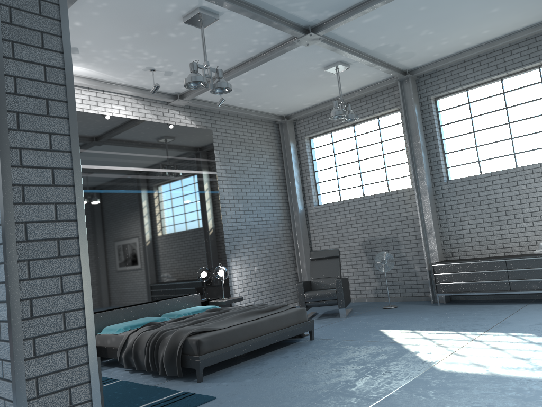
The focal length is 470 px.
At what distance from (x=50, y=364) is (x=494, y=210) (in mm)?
7209

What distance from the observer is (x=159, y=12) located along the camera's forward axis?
17.3 ft

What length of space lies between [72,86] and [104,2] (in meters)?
3.46

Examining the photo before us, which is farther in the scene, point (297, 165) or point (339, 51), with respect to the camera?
point (297, 165)

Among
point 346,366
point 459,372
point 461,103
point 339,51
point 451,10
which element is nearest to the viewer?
point 459,372

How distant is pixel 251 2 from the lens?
17.4 ft

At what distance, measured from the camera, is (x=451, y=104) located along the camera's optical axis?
8.10 metres

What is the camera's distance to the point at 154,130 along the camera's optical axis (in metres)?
7.59

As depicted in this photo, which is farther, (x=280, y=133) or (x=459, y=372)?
(x=280, y=133)

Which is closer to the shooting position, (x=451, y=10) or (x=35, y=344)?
(x=35, y=344)

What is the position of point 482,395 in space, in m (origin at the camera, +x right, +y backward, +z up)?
(1.54, -3.40, -1.39)

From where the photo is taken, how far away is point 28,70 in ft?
6.17

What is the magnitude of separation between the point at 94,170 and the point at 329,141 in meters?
4.93

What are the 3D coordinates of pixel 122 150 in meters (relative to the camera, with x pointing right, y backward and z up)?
(-2.25, -7.09, 0.80)

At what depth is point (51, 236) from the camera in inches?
72.7

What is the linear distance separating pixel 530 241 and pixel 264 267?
4.62 metres

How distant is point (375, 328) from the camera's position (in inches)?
250

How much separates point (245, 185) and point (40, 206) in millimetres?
7346

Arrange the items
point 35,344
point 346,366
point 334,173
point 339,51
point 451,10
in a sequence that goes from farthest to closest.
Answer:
point 334,173 > point 339,51 > point 451,10 > point 346,366 > point 35,344

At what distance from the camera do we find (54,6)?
6.58ft

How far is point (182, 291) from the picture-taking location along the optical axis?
24.7 feet

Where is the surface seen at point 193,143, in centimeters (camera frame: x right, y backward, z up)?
(-134, -816, 104)

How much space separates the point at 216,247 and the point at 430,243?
366 cm
